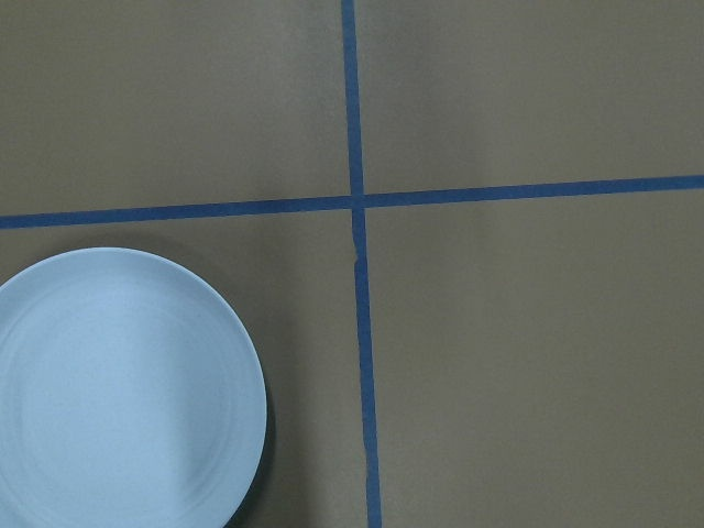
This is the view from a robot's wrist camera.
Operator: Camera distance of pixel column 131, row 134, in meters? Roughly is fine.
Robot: around 0.39 meters
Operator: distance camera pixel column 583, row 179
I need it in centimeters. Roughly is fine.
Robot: around 38 centimeters
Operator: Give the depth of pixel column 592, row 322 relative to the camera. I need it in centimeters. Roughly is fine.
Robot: around 38 centimeters
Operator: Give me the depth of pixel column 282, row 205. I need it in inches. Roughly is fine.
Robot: around 15 inches
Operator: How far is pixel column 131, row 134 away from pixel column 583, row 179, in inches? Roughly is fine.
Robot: around 14 inches
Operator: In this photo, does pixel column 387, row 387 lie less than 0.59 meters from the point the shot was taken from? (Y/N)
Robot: Y
